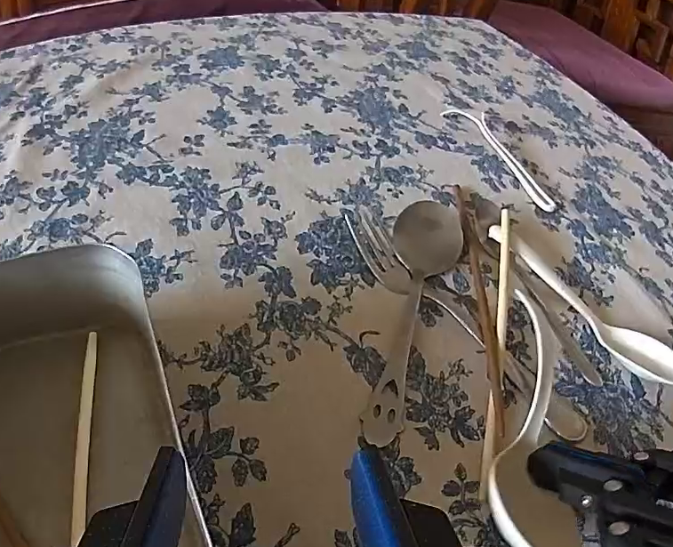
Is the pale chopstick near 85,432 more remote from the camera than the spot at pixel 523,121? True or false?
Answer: False
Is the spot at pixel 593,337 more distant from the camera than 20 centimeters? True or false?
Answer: True
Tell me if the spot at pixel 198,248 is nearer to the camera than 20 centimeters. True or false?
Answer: False
